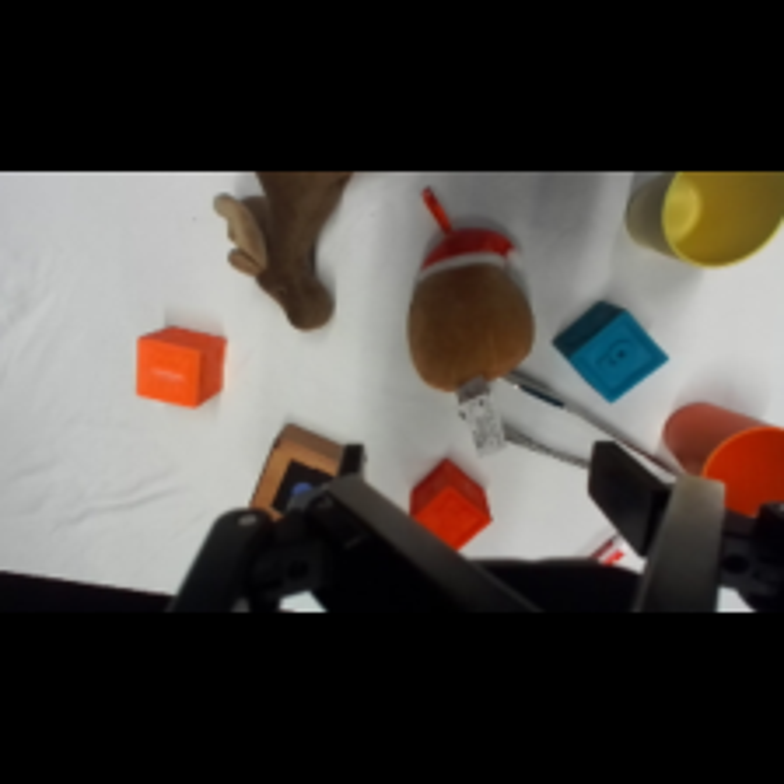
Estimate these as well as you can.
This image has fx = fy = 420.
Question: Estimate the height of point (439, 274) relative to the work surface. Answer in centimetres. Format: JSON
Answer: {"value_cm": 5.2}

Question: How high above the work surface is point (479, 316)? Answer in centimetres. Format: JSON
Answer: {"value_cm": 7.6}

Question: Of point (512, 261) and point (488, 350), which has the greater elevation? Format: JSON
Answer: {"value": "point (488, 350)"}

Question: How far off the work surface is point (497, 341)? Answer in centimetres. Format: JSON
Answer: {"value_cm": 7.6}

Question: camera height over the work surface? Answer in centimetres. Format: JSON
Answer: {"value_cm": 39.0}

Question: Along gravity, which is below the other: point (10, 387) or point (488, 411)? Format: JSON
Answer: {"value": "point (10, 387)"}

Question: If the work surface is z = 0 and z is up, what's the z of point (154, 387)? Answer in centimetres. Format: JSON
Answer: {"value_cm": 5.1}

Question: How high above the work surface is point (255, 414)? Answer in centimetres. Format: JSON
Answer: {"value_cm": 0.0}

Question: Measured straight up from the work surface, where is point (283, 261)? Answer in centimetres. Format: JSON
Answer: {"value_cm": 4.6}

